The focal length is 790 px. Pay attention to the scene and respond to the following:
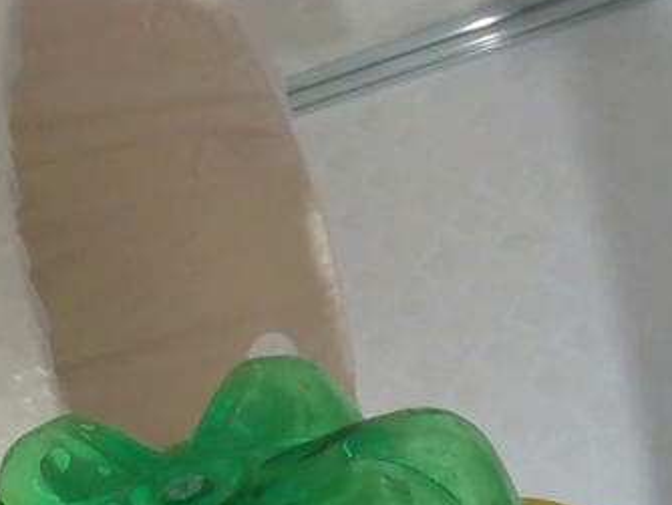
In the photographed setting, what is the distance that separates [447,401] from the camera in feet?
2.514

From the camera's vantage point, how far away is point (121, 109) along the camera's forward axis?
1.250 feet

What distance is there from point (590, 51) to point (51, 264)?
57.3cm

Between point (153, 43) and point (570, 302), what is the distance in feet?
1.693

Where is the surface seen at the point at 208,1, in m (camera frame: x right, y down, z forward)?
(-0.055, -0.107, 0.338)

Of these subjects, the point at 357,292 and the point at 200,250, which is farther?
the point at 357,292

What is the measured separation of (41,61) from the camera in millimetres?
345

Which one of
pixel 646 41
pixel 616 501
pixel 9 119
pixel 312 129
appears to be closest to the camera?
pixel 9 119

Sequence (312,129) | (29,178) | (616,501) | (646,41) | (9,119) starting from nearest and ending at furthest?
(9,119)
(29,178)
(616,501)
(646,41)
(312,129)

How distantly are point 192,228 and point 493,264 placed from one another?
1.406 feet

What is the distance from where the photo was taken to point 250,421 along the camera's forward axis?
7.9cm

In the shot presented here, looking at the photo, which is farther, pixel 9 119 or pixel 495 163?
pixel 495 163

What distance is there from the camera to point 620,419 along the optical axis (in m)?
0.721

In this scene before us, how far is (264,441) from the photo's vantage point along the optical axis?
7.7 centimetres

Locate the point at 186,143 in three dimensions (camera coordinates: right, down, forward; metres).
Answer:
(-0.076, -0.055, 0.397)

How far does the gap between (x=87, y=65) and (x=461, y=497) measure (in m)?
0.326

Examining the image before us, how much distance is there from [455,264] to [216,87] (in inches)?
17.99

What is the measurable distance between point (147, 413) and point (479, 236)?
45.6 cm

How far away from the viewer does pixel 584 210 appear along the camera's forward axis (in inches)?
30.10

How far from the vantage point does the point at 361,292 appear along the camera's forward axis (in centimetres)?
81.2

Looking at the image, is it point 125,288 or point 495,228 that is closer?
point 125,288

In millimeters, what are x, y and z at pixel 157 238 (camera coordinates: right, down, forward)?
(-96, -8, 418)

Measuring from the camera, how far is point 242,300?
1.350 feet
